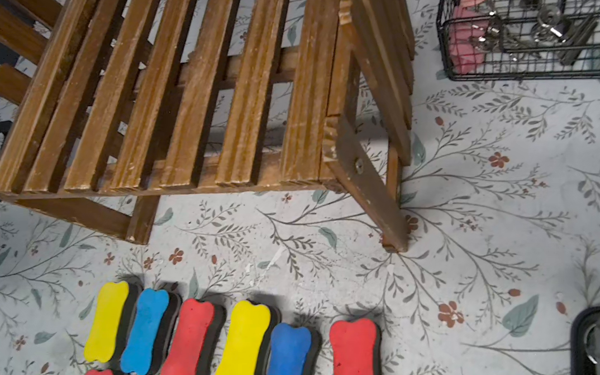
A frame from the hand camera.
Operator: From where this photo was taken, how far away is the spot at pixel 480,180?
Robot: 30.7 cm.
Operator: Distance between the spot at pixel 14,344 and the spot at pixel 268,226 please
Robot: 33.7 cm.
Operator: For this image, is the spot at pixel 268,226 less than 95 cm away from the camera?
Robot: Yes.
